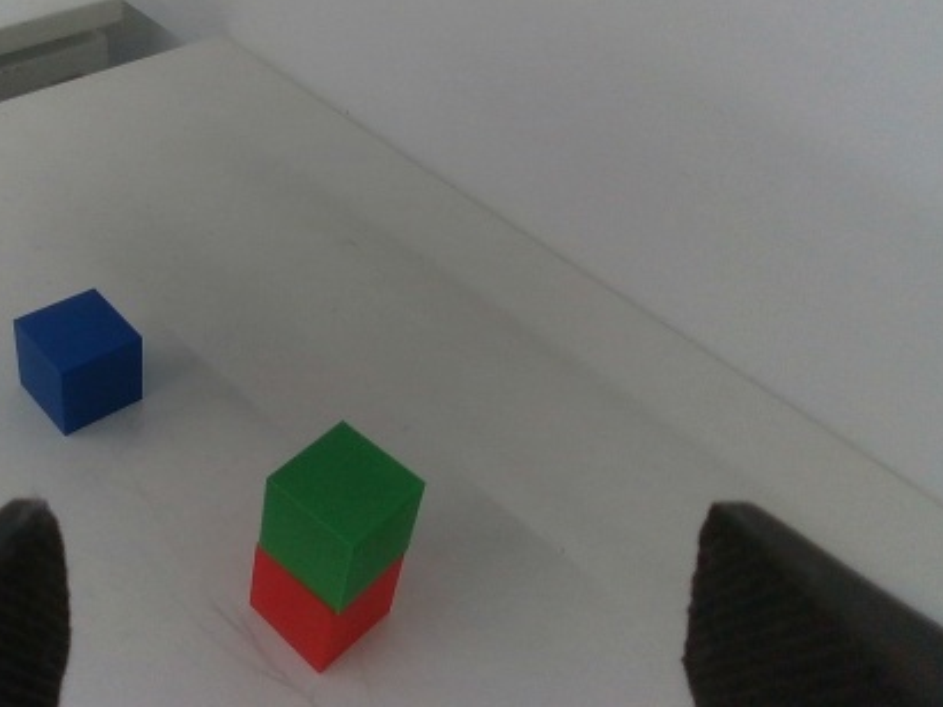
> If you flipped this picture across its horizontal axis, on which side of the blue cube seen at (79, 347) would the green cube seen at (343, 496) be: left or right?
right
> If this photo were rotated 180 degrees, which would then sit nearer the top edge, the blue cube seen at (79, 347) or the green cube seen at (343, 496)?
the green cube
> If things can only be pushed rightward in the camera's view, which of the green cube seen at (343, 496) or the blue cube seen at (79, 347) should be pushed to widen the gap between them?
the green cube
